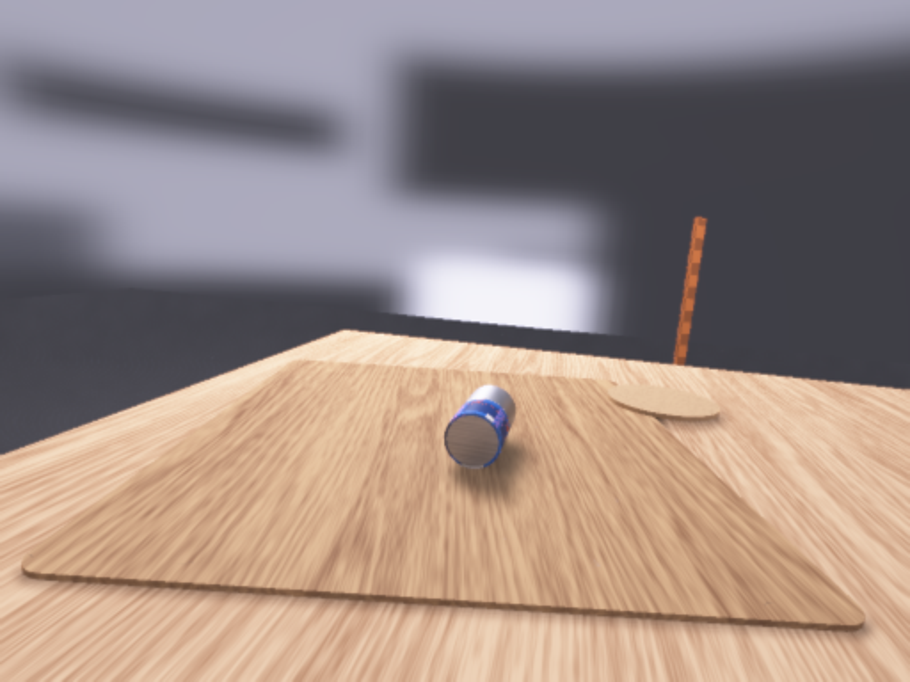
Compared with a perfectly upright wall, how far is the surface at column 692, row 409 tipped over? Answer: 88°
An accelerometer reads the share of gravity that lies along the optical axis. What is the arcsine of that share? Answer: 11°
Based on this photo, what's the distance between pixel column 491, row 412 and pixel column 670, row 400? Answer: 221 mm
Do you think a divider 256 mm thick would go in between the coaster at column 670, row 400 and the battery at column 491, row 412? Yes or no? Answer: no
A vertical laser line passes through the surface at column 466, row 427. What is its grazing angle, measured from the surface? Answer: 0°
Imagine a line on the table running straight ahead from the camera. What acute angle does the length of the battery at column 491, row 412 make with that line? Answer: 14°
